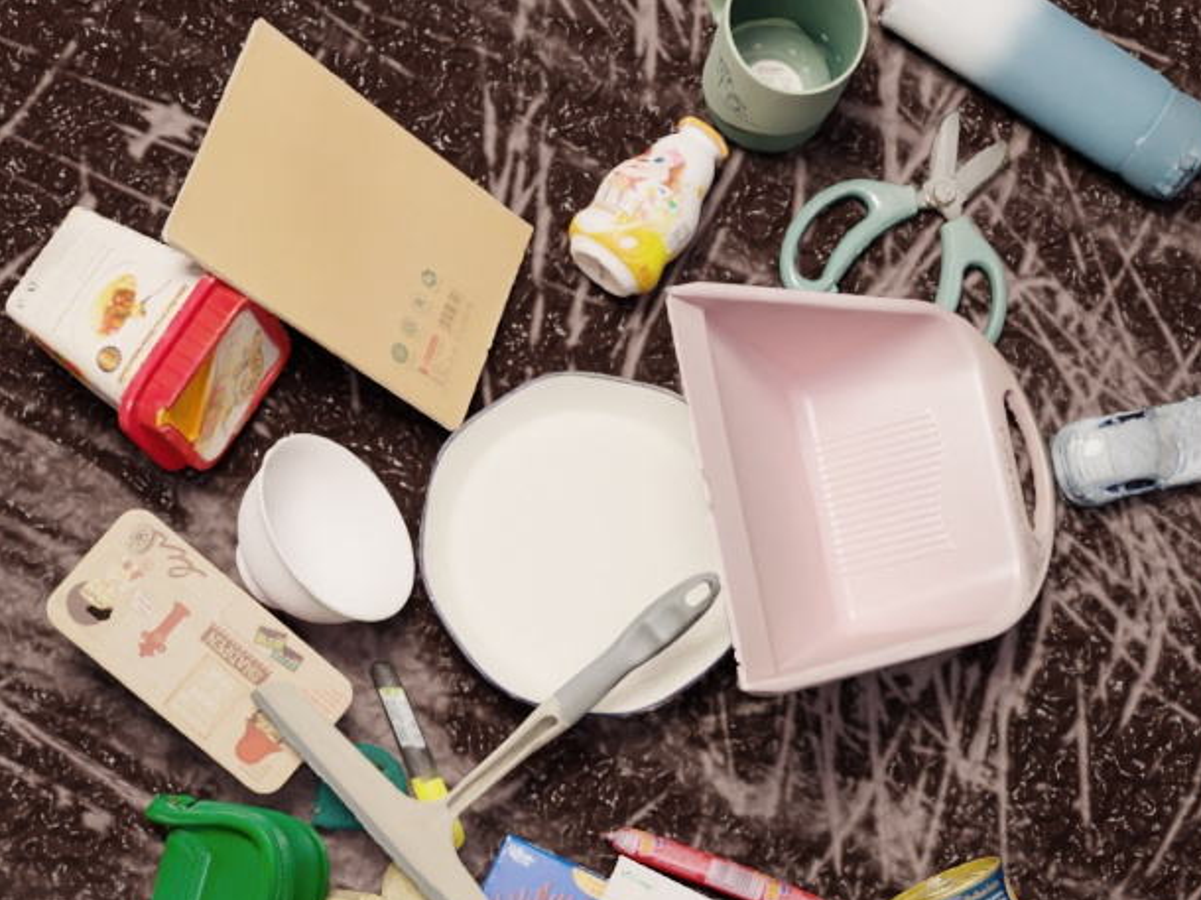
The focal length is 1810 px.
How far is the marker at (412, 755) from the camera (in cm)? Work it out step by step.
Edges: (376, 661), (459, 849)
True size parallel to the image plane ≈ 12.4 cm
Size in the image = √((459 - 376)² + (849 - 661)²) = 206 px
Distance = focal length × true size / size in the image = 1810 × 12.4 / 206 = 109.0 cm
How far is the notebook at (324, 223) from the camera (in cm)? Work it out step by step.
Edges: (210, 127), (500, 324)
True size parallel to the image plane ≈ 20.1 cm
Size in the image = √((500 - 210)² + (324 - 127)²) = 351 px
Distance = focal length × true size / size in the image = 1810 × 20.1 / 351 = 103.6 cm
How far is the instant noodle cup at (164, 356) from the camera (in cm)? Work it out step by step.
Edges: (34, 258), (253, 413)
True size parallel to the image plane ≈ 15.6 cm
Size in the image = √((253 - 34)² + (413 - 258)²) = 268 px
Distance = focal length × true size / size in the image = 1810 × 15.6 / 268 = 105.4 cm
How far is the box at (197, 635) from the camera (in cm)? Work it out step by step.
Edges: (72, 569), (300, 762)
True size parallel to the image plane ≈ 17.5 cm
Size in the image = √((300 - 72)² + (762 - 569)²) = 299 px
Distance = focal length × true size / size in the image = 1810 × 17.5 / 299 = 105.9 cm
